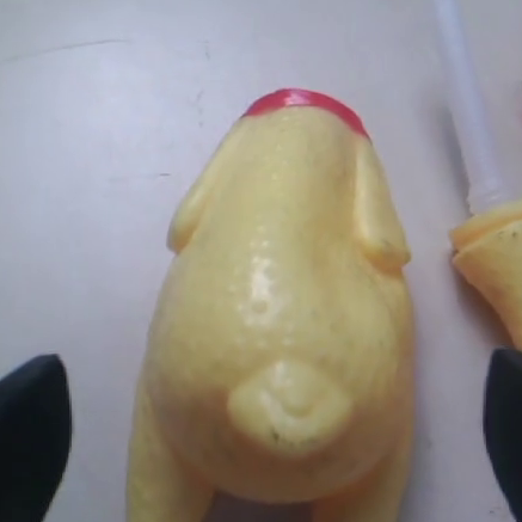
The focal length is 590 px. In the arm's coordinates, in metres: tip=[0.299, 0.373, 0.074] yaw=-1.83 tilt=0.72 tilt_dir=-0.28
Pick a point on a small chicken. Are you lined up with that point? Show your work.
Small chicken: at (275, 390)
Spot straight below the gripper: (283, 405)
Error right in the picture ≈ -0.002 m
Error up in the picture ≈ 0.004 m
Picture right, in the arm's axes = (cos(yaw), sin(yaw)) = (cos(-1.83), sin(-1.83)) = (-0.256, -0.967)
Picture up, in the arm's axes = (-sin(yaw), cos(yaw)) = (0.967, -0.256)
Move = error right * picture right + error up * picture up = -0.002 * (-0.256, -0.967) + 0.004 * (0.967, -0.256) = (0.004, 0.001) m
Goal = tip + move = (0.299, 0.373) + (0.004, 0.001) = (0.303, 0.374) m
Distance to move = sqrt(0.004^2 + 0.001^2) = 0.004 m
Lined up (within 0.02 m)? 0.004 < 0.02, so yes
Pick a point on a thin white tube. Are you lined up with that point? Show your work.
Thin white tube: at (487, 192)
Spot straight below the gripper: (283, 405)
Error right in the picture ≈ 0.078 m
Error up in the picture ≈ 0.082 m
Picture right, in the arm's axes = (cos(yaw), sin(yaw)) = (cos(-1.83), sin(-1.83)) = (-0.256, -0.967)
Picture up, in the arm's axes = (-sin(yaw), cos(yaw)) = (0.967, -0.256)
Move = error right * picture right + error up * picture up = 0.078 * (-0.256, -0.967) + 0.082 * (0.967, -0.256) = (0.059, -0.096) m
Goal = tip + move = (0.299, 0.373) + (0.059, -0.096) = (0.358, 0.277) m
Distance to move = sqrt(0.059^2 + (-0.096)^2) = 0.113 m
Lined up (within 0.02 m)? 0.113 >= 0.02, so no
